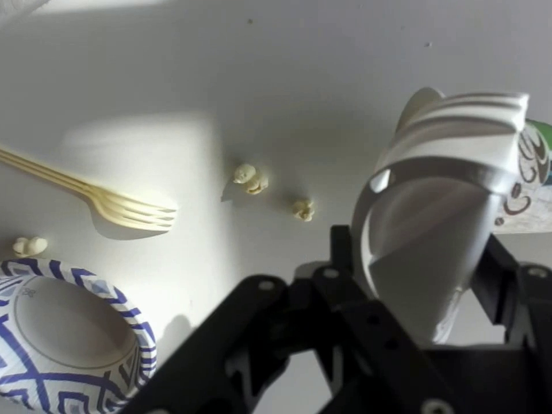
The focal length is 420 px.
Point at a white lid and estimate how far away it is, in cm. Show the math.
Location: (430, 230)
Endpoints: (374, 171), (493, 228)
Size in pixels = √((493 − 374)² + (228 − 171)²) = 132 px
Physical size ≈ 4.4 cm
Distance from the camera = focal length × physical size / size in pixels = 420 × 4.4 / 132 = 14.0 cm
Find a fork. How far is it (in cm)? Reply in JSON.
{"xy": [121, 207], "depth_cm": 30.3}
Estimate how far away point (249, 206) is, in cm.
31.4
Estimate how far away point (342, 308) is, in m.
0.101
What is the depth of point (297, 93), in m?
0.280
